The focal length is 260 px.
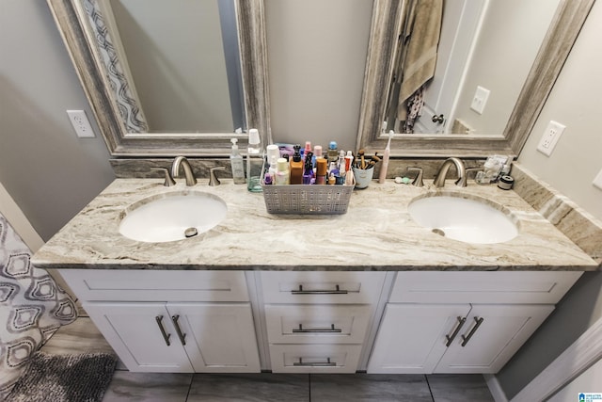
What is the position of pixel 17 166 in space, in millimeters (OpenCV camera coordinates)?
(-1261, -155, 1144)

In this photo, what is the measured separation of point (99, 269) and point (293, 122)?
2.76 feet

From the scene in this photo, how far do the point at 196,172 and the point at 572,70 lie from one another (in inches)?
56.8

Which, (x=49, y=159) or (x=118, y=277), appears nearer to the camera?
(x=118, y=277)

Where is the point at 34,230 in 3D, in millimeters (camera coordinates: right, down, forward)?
(-1368, 150, 1319)

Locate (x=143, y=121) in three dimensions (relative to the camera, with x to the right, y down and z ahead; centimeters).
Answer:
(-66, -33, 108)

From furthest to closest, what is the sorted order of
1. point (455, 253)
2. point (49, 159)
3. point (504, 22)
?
point (49, 159) > point (504, 22) > point (455, 253)

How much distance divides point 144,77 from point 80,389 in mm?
1386

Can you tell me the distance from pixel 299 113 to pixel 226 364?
3.60 feet

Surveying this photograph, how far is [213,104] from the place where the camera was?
1.04 meters

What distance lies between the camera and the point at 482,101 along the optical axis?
1041 mm

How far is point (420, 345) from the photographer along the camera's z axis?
100 cm

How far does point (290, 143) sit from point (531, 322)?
1124mm

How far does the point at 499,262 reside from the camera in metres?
0.74

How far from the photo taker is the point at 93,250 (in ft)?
2.56

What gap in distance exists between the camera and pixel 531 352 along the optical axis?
0.99 meters

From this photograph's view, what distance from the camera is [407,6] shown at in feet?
2.84

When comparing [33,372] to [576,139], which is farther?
[33,372]

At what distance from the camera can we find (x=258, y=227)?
2.89 ft

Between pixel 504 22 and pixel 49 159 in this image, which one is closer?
pixel 504 22

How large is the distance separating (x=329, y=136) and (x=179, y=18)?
69cm

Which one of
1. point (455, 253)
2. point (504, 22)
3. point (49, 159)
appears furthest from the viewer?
point (49, 159)

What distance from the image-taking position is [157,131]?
1.09 m
